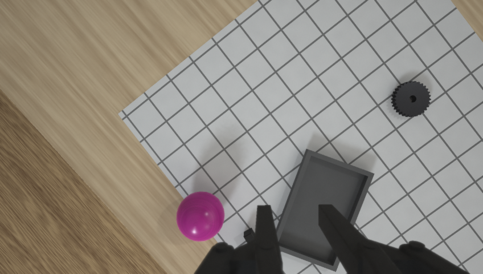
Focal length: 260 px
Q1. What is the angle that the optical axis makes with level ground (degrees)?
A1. 87

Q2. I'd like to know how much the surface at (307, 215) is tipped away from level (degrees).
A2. 0

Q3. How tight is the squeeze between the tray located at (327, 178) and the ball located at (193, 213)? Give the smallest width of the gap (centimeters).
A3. 6.8

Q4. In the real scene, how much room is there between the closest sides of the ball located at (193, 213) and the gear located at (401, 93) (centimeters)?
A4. 24.0

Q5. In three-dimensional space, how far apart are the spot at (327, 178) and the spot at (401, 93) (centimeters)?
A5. 13.5

